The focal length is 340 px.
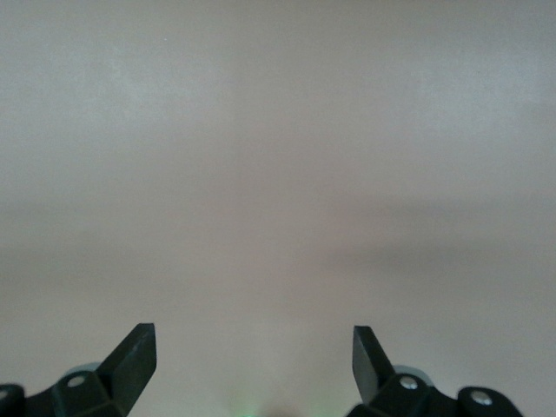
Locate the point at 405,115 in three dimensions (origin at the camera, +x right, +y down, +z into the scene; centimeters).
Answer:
(20.1, -15.1, 53.9)

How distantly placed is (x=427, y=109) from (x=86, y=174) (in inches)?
22.60

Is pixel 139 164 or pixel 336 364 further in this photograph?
pixel 336 364

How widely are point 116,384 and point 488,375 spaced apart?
0.752 m

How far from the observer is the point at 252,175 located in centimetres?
56.8

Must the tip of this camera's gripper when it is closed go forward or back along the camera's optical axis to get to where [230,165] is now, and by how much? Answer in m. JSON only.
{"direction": "forward", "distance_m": 0.400}

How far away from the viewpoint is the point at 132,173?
56.4cm

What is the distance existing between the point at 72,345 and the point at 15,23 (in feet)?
1.837

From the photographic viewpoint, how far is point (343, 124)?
0.546 metres

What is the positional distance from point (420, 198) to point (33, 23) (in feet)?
2.213

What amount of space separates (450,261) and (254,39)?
1.639 ft

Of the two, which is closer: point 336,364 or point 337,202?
point 337,202

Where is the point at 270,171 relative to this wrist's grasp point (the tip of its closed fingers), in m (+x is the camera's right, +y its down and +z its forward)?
(-0.005, -0.124, 0.403)

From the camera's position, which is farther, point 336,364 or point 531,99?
point 336,364

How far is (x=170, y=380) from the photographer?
0.658 m

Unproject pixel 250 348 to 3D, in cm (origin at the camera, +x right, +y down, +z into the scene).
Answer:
(-5.7, 26.6, 64.1)

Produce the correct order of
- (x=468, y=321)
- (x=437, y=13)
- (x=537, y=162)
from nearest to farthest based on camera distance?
(x=437, y=13), (x=537, y=162), (x=468, y=321)

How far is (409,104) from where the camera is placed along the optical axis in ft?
1.756

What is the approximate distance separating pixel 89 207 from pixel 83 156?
0.086m

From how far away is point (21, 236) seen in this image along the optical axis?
589mm

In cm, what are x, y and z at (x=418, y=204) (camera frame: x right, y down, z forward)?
(23.6, -0.9, 57.3)

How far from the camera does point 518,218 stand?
22.70 inches

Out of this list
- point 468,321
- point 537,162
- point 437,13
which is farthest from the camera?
point 468,321

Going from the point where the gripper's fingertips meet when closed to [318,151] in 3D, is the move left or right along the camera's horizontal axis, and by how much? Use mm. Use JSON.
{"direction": "right", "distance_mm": 74}

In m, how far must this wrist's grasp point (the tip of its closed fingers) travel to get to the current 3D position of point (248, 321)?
0.490

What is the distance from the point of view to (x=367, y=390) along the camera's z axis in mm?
124

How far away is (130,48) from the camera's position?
519mm
